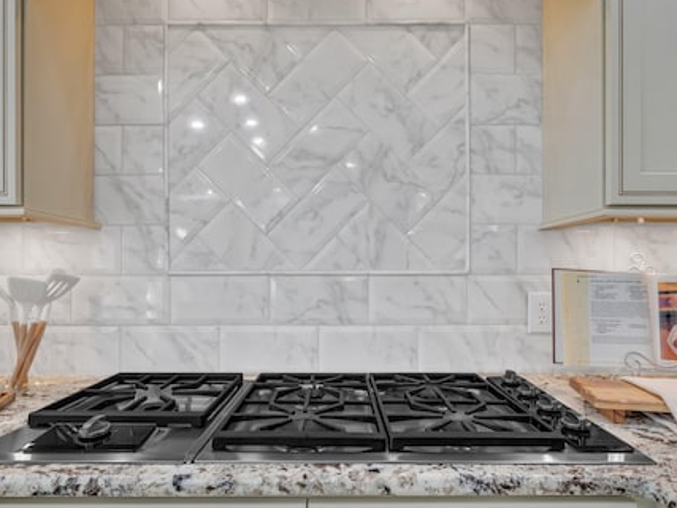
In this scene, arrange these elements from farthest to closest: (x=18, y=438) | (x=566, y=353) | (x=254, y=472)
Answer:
(x=566, y=353)
(x=18, y=438)
(x=254, y=472)

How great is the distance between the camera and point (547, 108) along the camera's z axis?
159 cm

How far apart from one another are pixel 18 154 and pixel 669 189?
1634 millimetres

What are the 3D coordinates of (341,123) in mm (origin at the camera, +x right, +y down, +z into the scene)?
(10, -423, 1619)

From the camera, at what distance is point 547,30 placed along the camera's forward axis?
159 cm

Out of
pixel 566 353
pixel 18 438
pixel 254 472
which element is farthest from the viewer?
pixel 566 353

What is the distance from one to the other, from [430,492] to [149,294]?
3.72ft

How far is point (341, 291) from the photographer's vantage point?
161 cm

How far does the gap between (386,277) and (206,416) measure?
2.48 ft

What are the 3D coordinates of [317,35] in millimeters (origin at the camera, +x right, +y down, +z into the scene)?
(-67, -706, 1629)

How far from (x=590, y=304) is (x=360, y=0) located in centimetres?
123

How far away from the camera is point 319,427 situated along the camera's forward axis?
100 cm

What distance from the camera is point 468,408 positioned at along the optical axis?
3.77ft

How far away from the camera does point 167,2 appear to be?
5.36 ft

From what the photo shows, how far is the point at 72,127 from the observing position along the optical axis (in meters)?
1.48

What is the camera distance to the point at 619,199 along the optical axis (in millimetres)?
1231

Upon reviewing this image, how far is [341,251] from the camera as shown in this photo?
1612 millimetres

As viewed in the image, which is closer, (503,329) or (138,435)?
(138,435)

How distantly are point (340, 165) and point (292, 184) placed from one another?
17cm

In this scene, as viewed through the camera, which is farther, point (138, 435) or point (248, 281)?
point (248, 281)

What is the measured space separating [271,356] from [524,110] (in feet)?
3.79

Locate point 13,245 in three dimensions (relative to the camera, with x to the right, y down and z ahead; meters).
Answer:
(-1.06, -0.03, 1.59)
